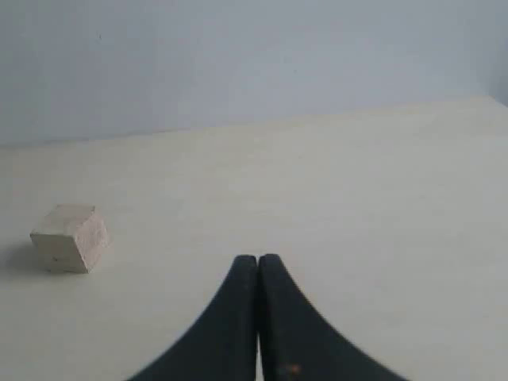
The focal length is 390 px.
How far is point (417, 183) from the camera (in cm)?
49.2
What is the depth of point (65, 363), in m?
0.321
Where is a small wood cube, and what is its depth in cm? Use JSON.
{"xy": [71, 237], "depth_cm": 38.5}
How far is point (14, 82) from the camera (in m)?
0.634
